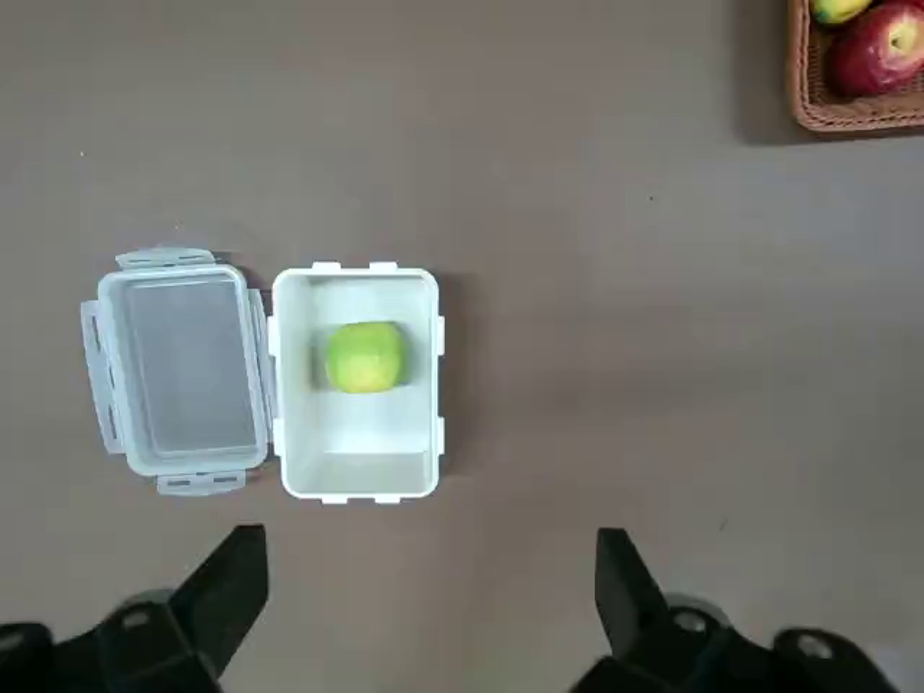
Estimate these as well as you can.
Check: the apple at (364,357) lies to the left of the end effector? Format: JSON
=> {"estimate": true}
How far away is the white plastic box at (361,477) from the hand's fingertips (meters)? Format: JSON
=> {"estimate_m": 0.439}
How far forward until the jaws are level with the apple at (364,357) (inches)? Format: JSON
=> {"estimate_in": 14.4}
